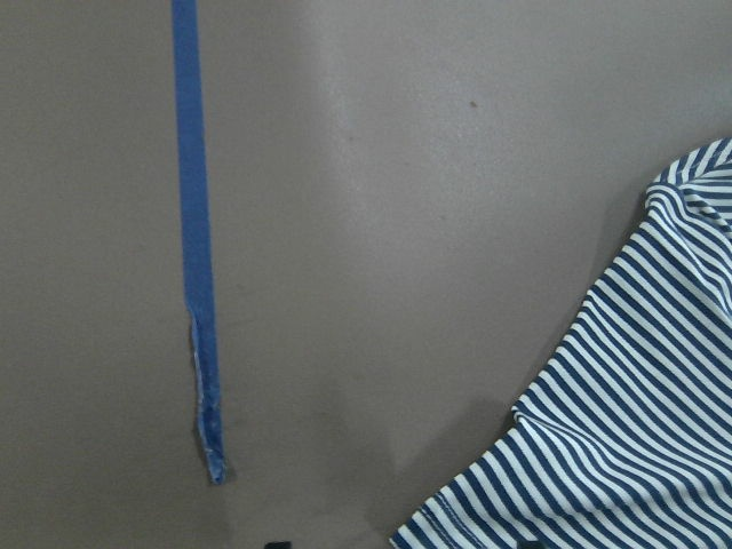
- How far apart, point to point, are point (384, 307) and point (524, 208), in meters? Round it. Leave out the unit.
= 0.08
- Checking: how far is point (384, 307) from my camera right now, in meters? Round it. Leave out the unit.
= 0.20
- What's the range from the camera to point (88, 38), in meters? Round it. Leave out the unit.
= 0.21
